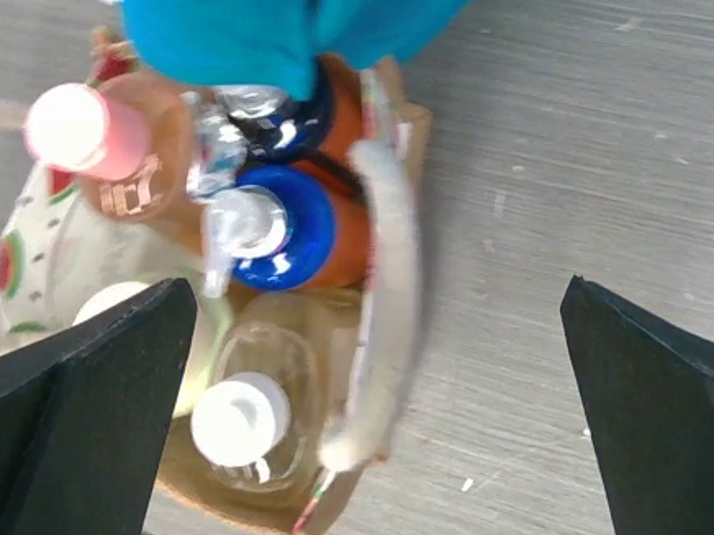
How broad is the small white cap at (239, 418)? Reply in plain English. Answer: 34 mm, roughly.
